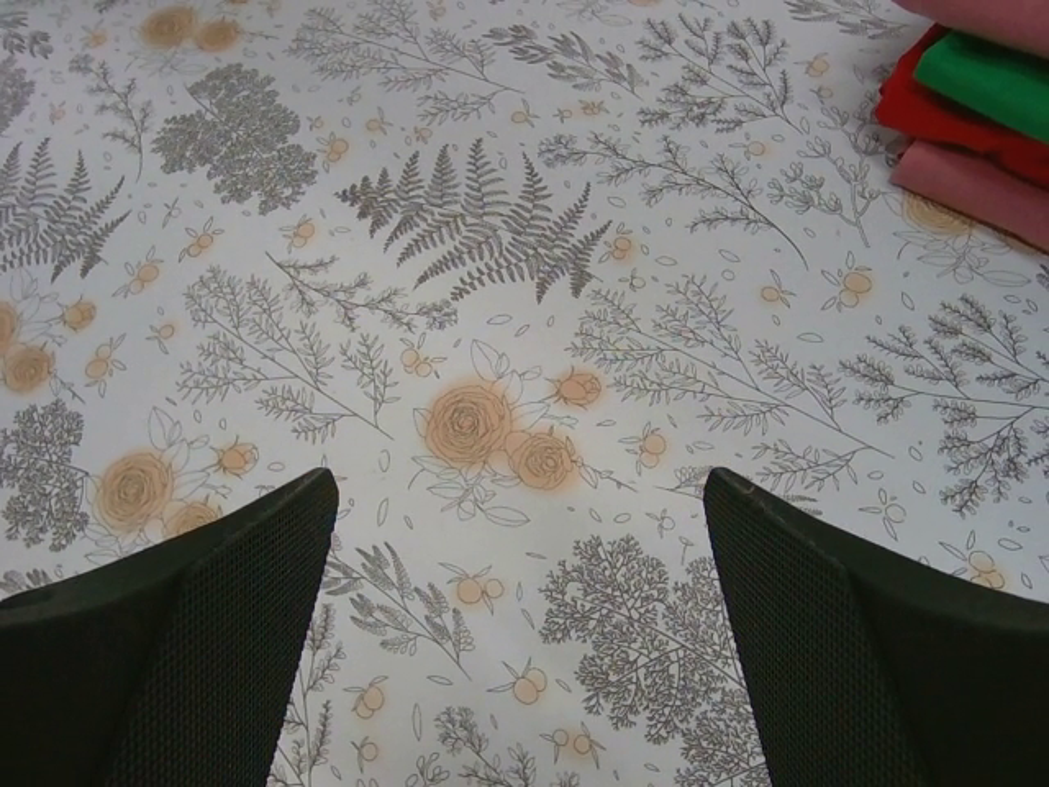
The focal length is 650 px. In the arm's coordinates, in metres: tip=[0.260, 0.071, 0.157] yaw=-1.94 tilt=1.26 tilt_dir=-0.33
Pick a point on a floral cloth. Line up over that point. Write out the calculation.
Floral cloth: at (526, 263)
Going straight down, the gripper lands at: (558, 568)
Gap right in the image ≈ -0.013 m
Gap up in the image ≈ 0.157 m
Image right, in the arm's axes = (cos(yaw), sin(yaw)) = (cos(-1.94), sin(-1.94)) = (-0.361, -0.933)
Image up, in the arm's axes = (-sin(yaw), cos(yaw)) = (0.933, -0.361)
Move = gap right × image right + gap up × image up = -0.013 × (-0.361, -0.933) + 0.157 × (0.933, -0.361) = (0.151, -0.045) m
New position = tip + move = (0.260, 0.071) + (0.151, -0.045) = (0.411, 0.026) m
Distance to move = √(0.151² + (-0.045)²) = 0.158 m
Already lined up (within 0.02 m)? 0.158 ≥ 0.02, so no
